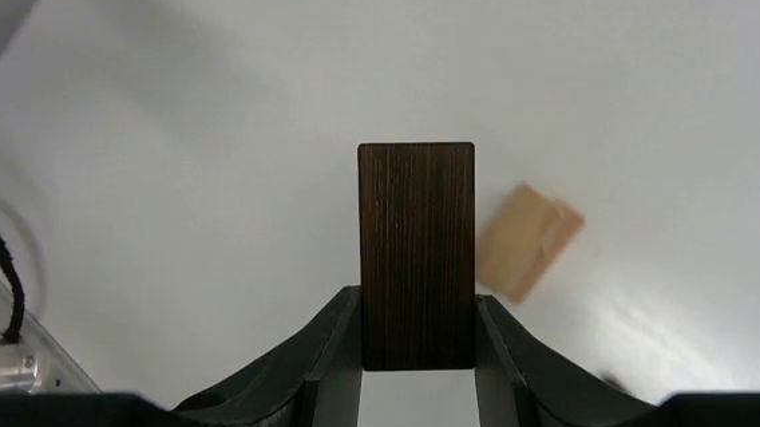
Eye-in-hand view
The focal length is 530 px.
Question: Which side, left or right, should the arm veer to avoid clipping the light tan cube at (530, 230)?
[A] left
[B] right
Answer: [A] left

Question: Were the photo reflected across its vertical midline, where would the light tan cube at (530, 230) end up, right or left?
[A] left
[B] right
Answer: [A] left

